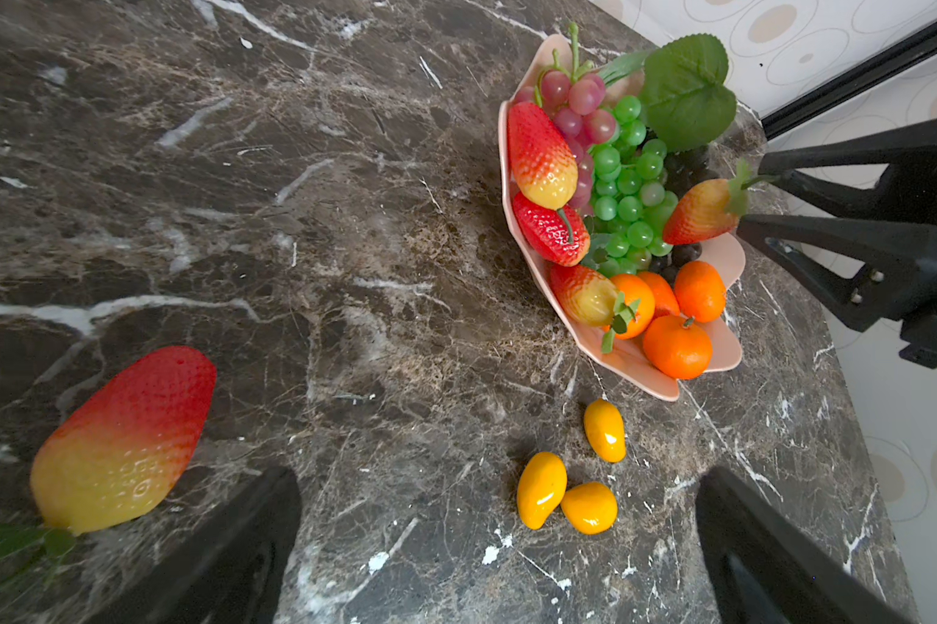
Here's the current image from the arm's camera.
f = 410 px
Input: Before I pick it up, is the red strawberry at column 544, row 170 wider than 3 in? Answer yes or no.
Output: No
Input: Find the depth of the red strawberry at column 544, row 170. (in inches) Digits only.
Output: 8.8
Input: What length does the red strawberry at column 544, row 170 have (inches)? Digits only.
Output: 2.3
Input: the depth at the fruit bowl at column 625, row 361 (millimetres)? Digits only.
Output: 261
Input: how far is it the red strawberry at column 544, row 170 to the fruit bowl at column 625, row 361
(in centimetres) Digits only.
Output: 12.5
